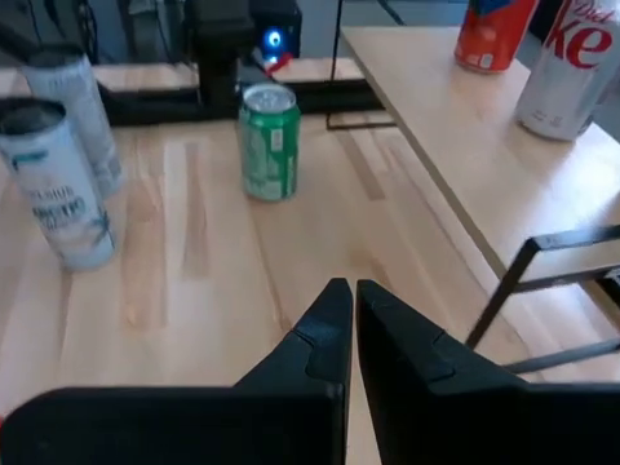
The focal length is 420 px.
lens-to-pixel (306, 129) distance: 62.0 cm
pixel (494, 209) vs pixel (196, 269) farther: pixel (196, 269)
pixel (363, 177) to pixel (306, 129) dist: 12.9 cm
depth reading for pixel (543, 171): 33.7 cm
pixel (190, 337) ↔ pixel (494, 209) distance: 27.4 cm
